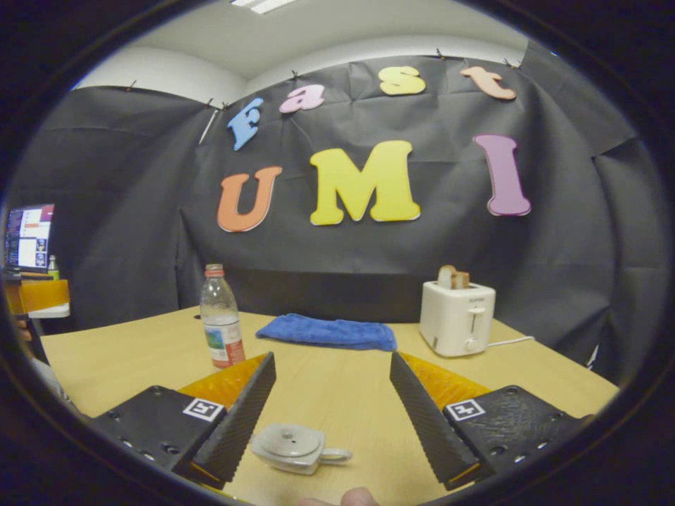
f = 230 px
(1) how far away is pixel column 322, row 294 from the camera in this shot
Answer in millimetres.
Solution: About 705 millimetres
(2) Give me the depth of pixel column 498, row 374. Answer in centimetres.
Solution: About 27.1 centimetres
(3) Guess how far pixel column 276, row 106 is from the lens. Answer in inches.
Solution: About 35.1 inches
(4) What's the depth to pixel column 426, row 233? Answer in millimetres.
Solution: About 607 millimetres
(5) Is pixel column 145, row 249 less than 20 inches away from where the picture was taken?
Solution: No
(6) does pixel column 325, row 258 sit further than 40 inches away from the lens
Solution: No
